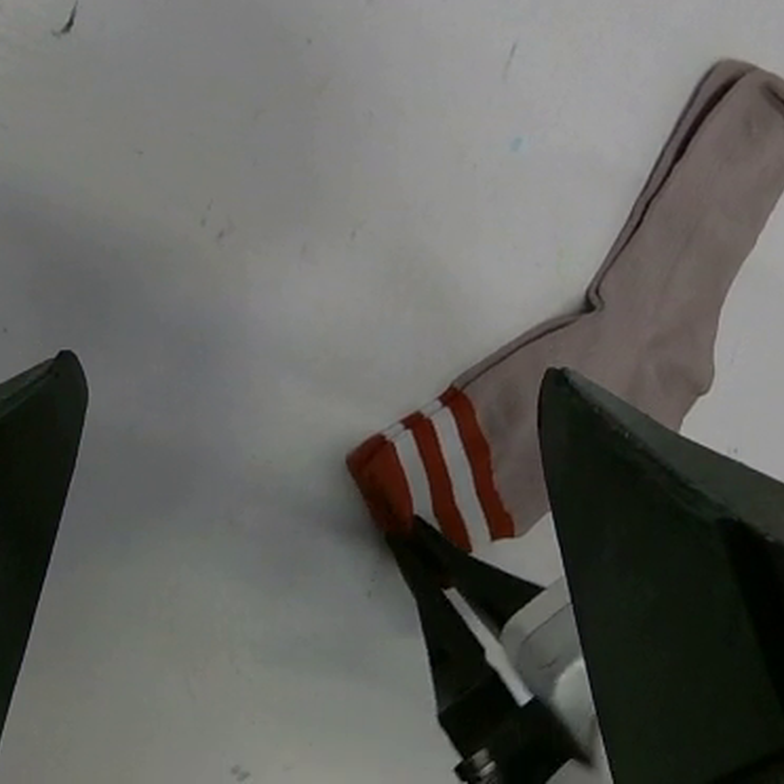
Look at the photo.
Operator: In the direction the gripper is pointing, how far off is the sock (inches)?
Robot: 3.1 in
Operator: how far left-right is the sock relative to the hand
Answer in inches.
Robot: Right 2.1 in
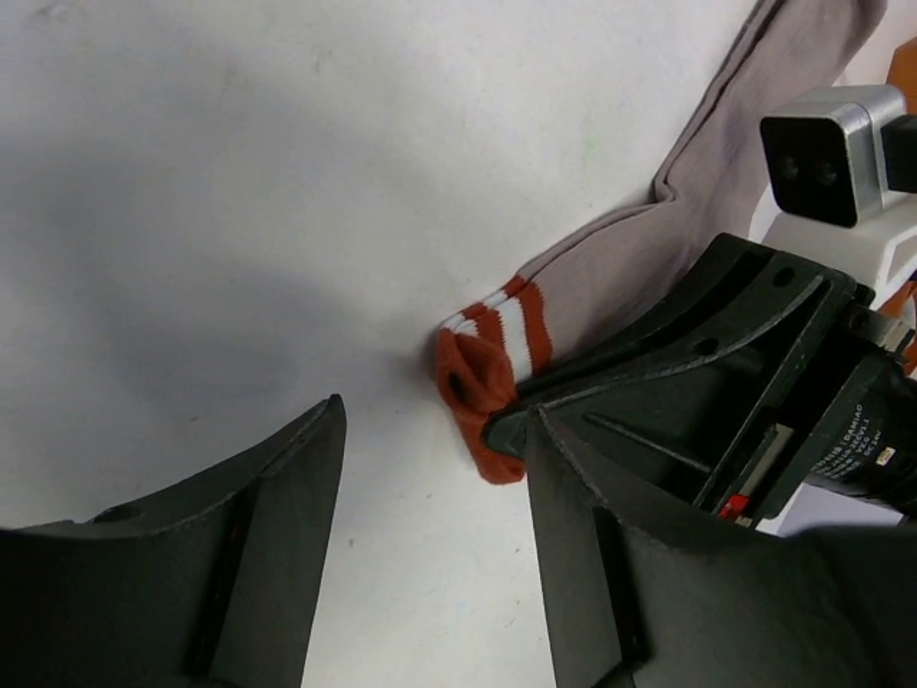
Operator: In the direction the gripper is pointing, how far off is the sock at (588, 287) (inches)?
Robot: 3.1 in
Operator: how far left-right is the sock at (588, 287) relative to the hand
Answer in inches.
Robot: Right 2.2 in
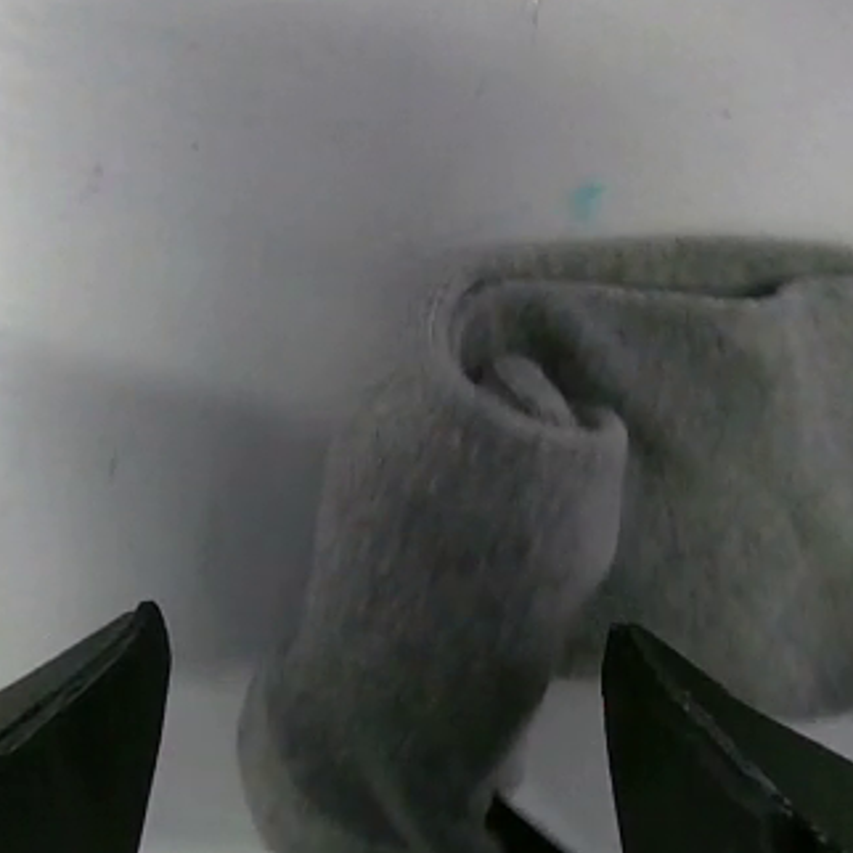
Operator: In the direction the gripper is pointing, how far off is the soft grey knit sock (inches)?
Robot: 1.4 in
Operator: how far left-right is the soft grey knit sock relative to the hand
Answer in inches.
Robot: Right 2.7 in
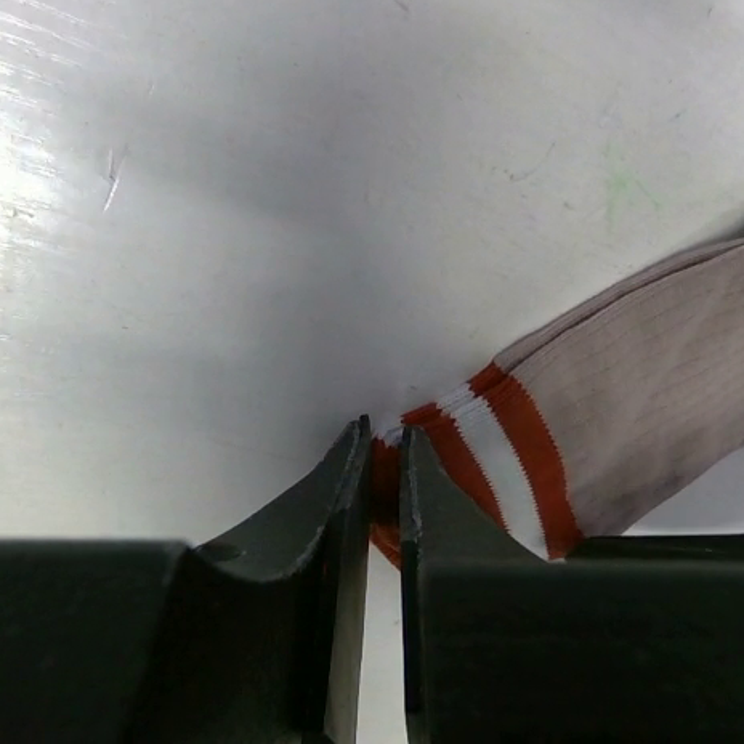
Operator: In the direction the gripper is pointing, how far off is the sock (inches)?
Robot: 1.6 in
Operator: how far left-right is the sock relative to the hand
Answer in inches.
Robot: Right 4.0 in
